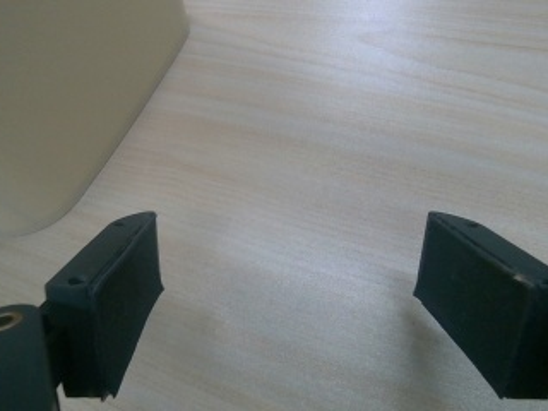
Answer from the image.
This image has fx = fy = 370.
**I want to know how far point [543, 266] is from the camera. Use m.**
0.070 m

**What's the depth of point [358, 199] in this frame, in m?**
0.134 m

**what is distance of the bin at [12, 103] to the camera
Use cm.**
10.6 cm

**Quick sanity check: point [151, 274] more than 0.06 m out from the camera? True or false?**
True

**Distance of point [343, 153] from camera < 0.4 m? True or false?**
True

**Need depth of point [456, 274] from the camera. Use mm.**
83 mm

